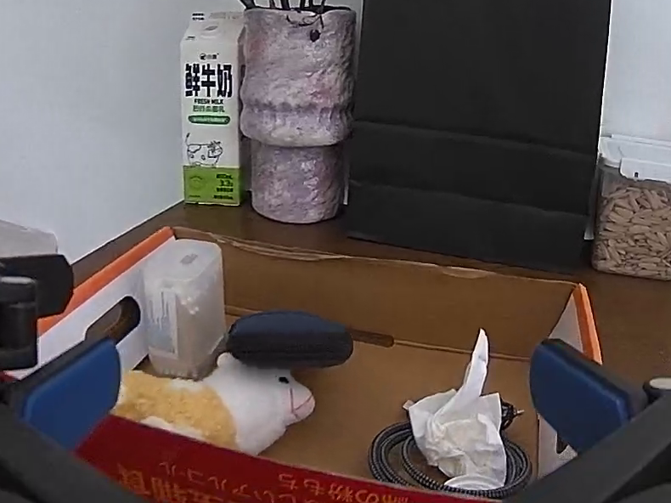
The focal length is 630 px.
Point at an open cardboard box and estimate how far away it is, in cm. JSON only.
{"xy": [577, 319], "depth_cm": 39.7}
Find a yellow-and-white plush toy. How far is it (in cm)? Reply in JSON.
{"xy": [217, 400], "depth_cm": 32.9}
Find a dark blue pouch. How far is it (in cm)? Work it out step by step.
Position in the image: (290, 338)
Edges: (226, 337), (353, 344)
Apparent size = sqrt((353 - 226)^2 + (344 - 337)^2) = 127 px
Physical size: about 7.5 cm
Depth = focal length * physical size / apparent size = 630 * 7.5 / 127 = 37.2 cm
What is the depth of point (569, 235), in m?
0.61
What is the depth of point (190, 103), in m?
0.75
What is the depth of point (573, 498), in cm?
6.1
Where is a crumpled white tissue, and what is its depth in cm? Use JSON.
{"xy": [463, 426], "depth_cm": 34.0}
